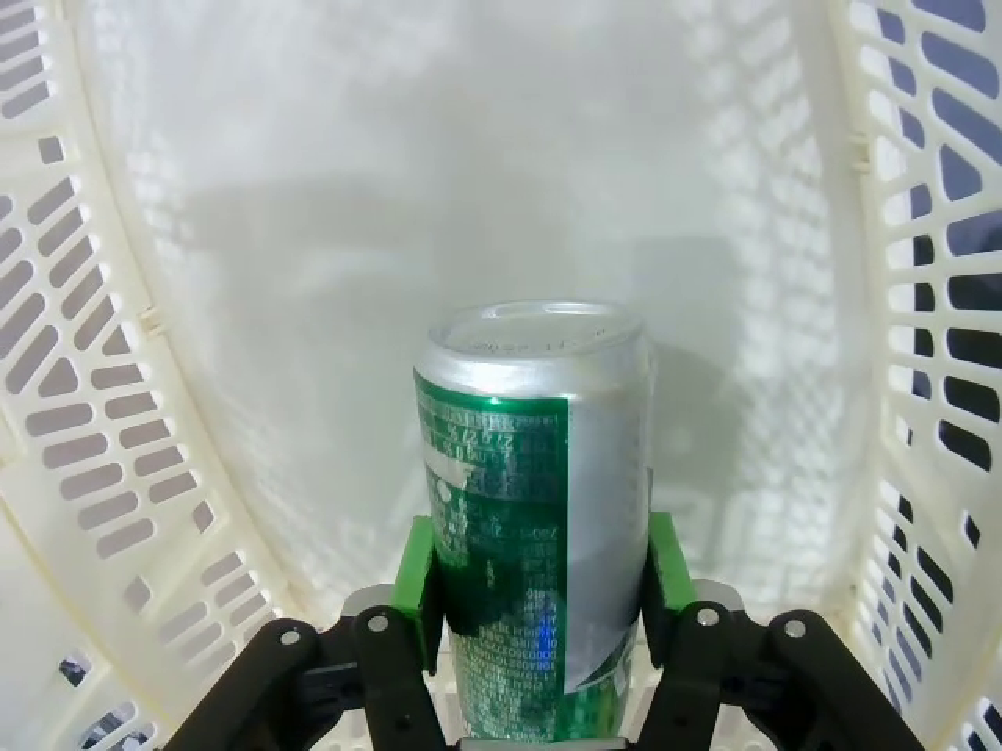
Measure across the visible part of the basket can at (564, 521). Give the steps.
Physical size ≈ 4.5 cm
Opposite edges: (432, 521), (648, 521)
Size in pixels = 648 - 432 = 216 px
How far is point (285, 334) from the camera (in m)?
0.178
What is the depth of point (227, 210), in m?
0.162
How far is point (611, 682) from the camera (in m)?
0.121
